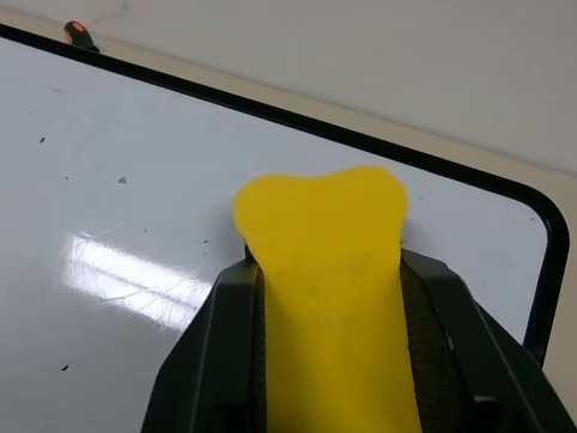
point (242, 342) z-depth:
68 mm.
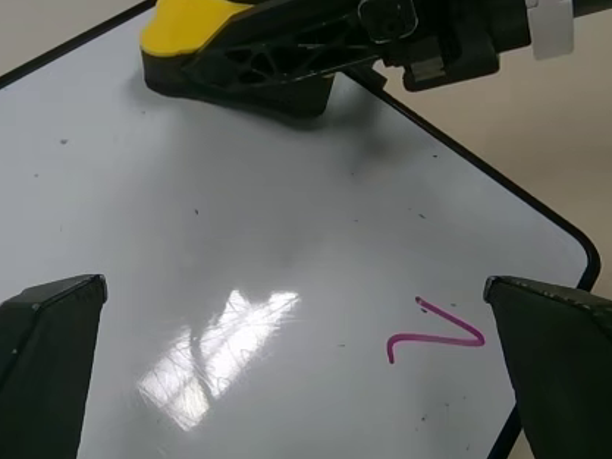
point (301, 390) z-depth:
162 mm.
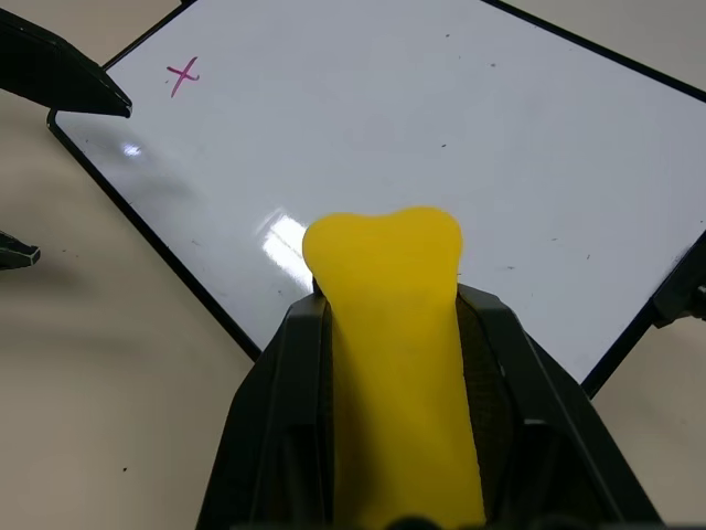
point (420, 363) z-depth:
88 mm.
